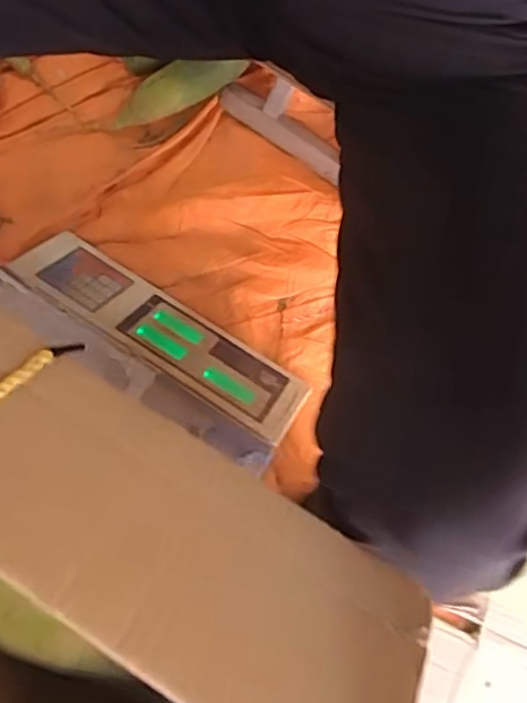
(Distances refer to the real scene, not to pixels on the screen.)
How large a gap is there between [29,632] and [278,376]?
0.379 meters

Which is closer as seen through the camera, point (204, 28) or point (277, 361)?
point (204, 28)

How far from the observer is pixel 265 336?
2.381 feet

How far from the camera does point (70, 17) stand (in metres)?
0.434

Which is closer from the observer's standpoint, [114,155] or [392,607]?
[392,607]

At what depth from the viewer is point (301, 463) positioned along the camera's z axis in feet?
2.318

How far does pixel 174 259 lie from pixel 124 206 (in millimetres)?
91

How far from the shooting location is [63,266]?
2.297 ft

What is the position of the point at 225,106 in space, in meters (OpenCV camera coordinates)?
(-0.046, -0.297, 0.735)

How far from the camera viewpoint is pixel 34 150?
0.750 m

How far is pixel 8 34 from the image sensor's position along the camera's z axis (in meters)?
0.445

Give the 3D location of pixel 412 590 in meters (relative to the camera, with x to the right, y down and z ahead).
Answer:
(0.063, 0.098, 0.286)

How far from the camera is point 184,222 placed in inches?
28.80

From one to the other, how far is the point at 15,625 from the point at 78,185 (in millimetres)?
518

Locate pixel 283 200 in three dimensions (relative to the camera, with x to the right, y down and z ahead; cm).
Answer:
(2.2, -17.6, 71.6)

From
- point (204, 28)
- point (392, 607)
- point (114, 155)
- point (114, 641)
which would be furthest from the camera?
point (114, 155)

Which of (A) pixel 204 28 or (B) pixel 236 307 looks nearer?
(A) pixel 204 28

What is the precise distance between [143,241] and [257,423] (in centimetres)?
25.6

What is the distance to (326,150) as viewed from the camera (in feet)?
2.363

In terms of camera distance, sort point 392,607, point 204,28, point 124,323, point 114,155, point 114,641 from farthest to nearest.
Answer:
point 114,155
point 124,323
point 204,28
point 392,607
point 114,641

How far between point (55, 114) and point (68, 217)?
0.139 meters

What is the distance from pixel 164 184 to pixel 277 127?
151 millimetres

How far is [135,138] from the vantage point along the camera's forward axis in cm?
75.2
